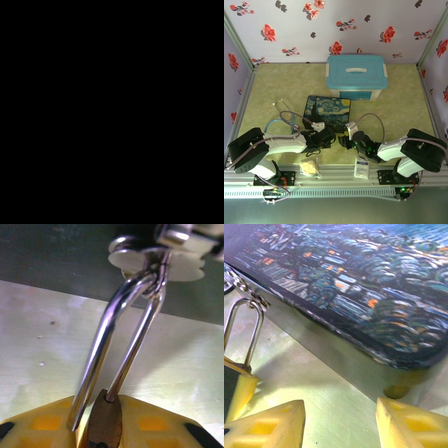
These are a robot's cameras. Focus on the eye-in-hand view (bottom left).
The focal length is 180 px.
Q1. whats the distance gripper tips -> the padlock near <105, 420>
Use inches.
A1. 0.7 in.

